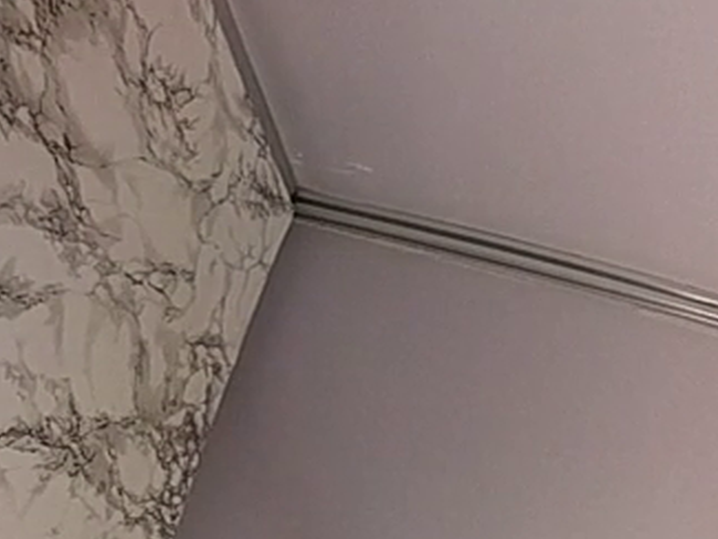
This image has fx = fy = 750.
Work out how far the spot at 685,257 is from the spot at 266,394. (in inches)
Straight line: 20.5 inches.
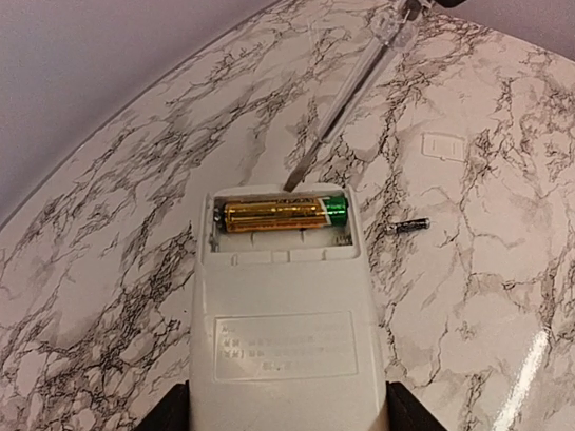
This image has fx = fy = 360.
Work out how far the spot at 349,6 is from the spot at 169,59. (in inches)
Straight line: 14.2 inches.
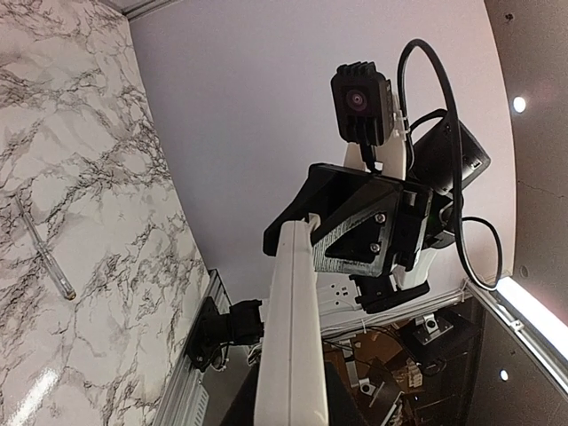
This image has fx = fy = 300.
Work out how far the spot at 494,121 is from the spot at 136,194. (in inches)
Straight line: 35.4 inches.
